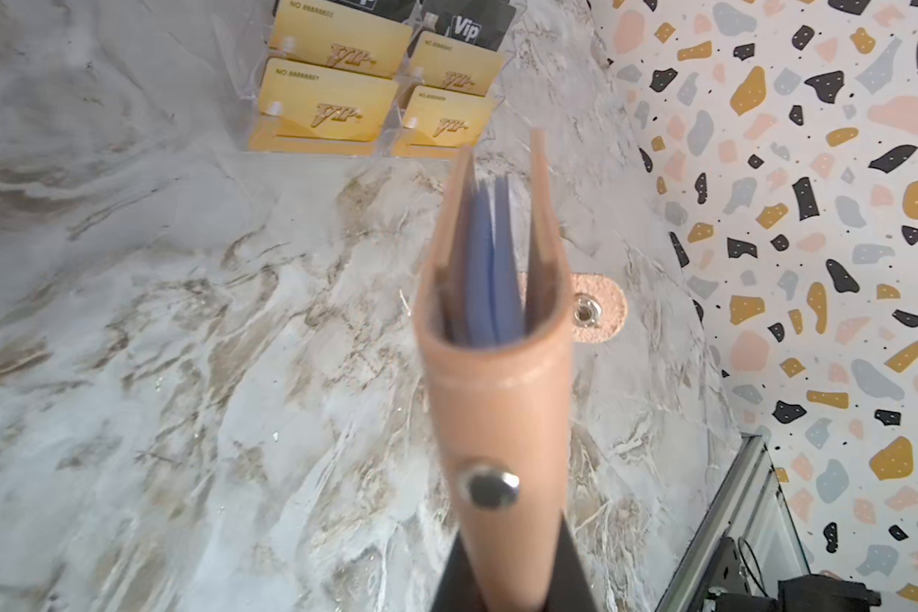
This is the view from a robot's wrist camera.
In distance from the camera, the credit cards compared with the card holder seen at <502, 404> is farther.
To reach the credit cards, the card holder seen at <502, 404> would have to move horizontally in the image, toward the left.
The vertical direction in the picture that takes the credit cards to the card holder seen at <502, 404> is down.
